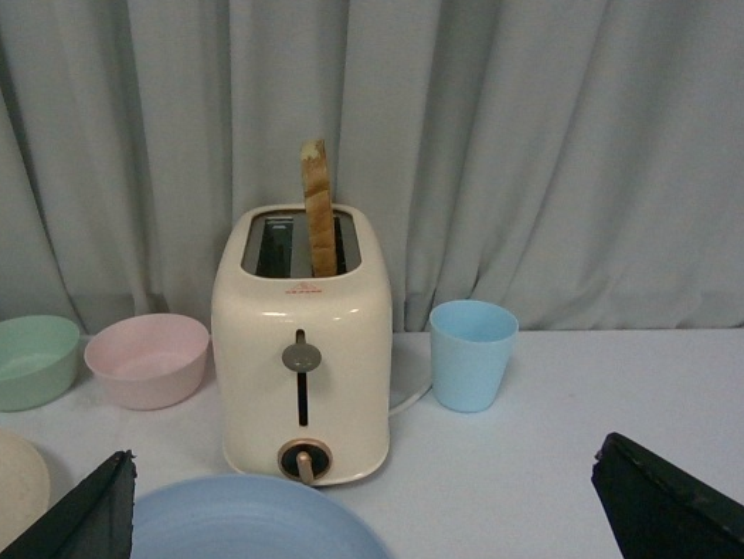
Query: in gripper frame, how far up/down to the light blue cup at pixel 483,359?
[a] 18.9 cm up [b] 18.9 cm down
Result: [b] 18.9 cm down
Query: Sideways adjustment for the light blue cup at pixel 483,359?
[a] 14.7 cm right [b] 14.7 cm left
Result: [a] 14.7 cm right
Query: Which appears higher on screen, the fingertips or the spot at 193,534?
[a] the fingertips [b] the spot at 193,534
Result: [a] the fingertips
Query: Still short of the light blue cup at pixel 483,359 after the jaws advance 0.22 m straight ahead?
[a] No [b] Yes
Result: [b] Yes
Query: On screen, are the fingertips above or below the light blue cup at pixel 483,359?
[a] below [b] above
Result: [a] below
